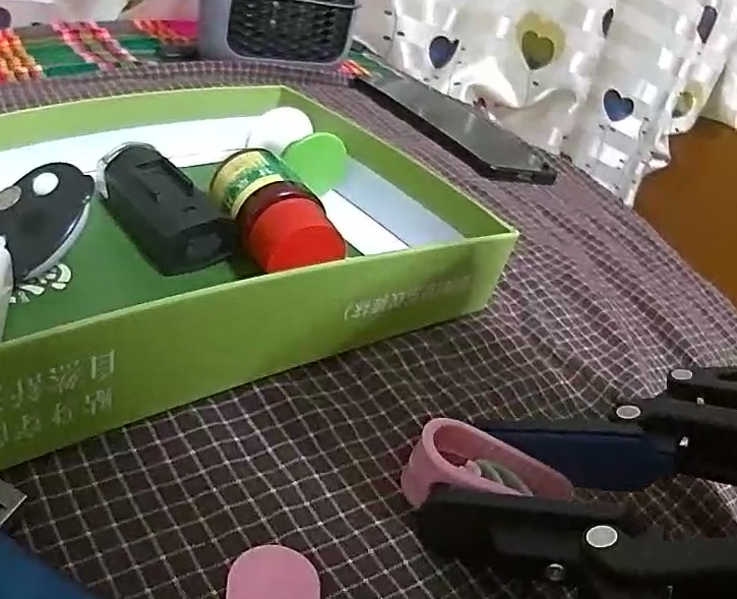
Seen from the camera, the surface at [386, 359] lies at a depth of 20.1 centimeters.
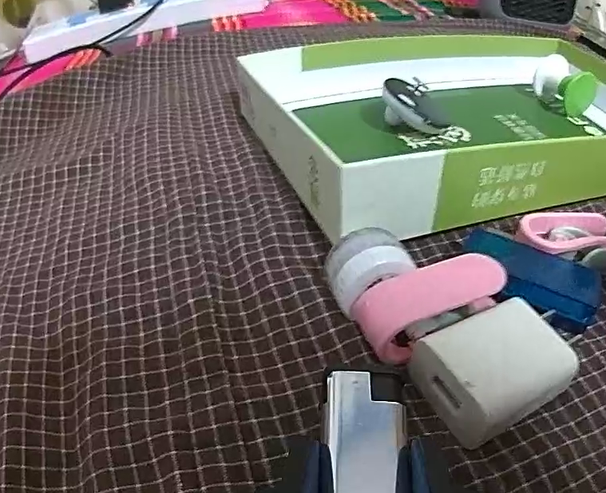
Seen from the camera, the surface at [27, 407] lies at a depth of 13.4 centimeters.
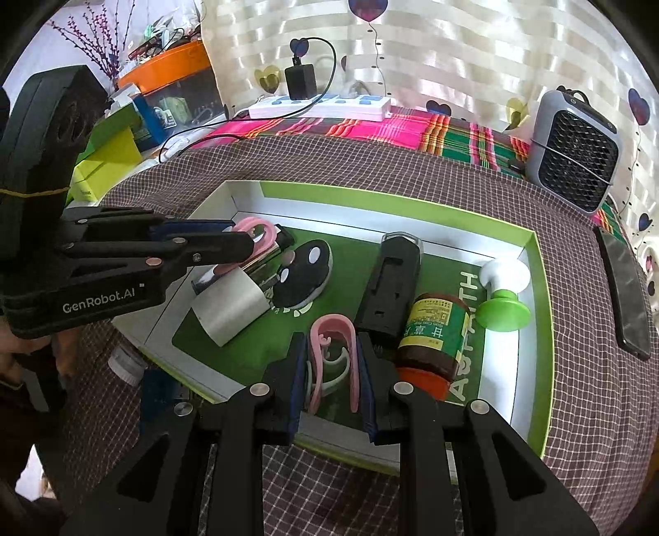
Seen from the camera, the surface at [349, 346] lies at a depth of 11.6 centimeters.
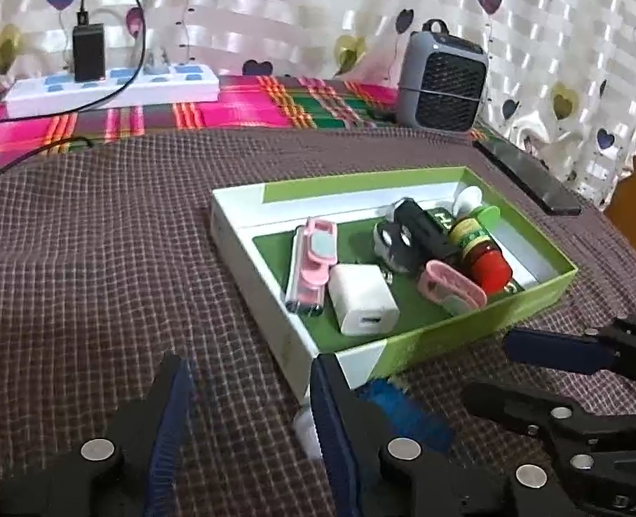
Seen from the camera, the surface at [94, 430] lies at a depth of 16.6 centimeters.
